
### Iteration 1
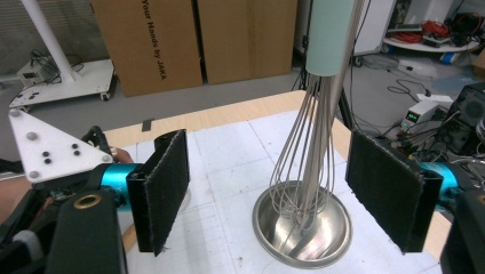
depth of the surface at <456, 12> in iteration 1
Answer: 2.33 m
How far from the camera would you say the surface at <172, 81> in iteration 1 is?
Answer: 1.91 m

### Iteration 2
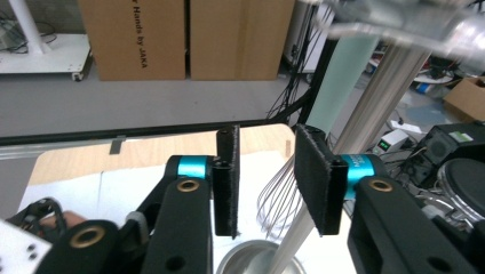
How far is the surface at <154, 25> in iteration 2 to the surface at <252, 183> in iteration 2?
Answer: 1.50 m
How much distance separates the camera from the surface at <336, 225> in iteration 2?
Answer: 0.08 m

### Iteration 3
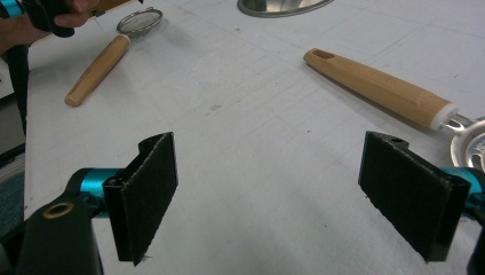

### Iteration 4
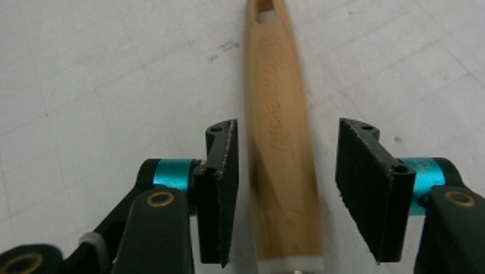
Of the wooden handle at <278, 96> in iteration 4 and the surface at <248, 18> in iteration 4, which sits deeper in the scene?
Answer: The surface at <248, 18> in iteration 4
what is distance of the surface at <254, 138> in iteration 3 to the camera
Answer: 0.18 m
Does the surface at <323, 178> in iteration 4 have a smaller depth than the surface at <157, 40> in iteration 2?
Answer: Yes
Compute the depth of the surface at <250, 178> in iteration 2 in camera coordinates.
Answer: 0.52 m
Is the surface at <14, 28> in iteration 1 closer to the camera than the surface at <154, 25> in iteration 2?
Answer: No
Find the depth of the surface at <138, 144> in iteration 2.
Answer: 0.58 m
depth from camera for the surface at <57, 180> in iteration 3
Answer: 0.20 m
